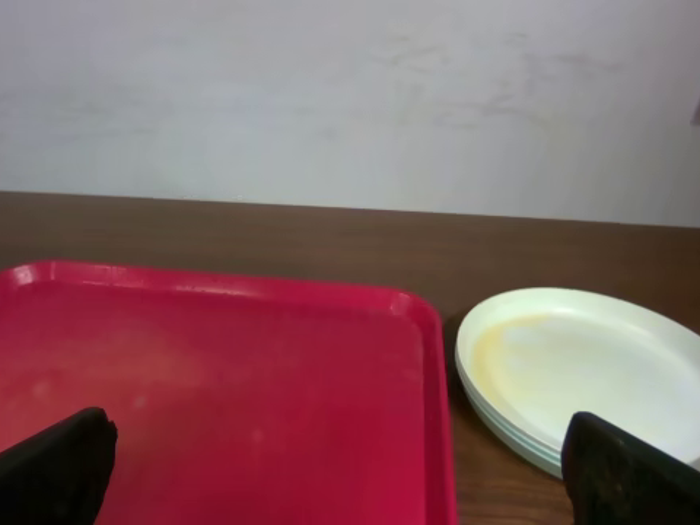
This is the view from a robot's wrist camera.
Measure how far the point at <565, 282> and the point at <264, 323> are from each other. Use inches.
Roughly 11.9 inches.
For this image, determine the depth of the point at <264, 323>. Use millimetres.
About 404 millimetres from the camera.
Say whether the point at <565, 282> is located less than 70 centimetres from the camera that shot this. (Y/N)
Y
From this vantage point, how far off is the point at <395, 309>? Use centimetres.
Estimated at 42.2 centimetres.
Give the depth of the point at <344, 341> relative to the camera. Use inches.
Depth: 15.2 inches.
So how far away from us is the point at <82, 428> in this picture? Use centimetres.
The point at <82, 428> sits about 8.3 centimetres away.
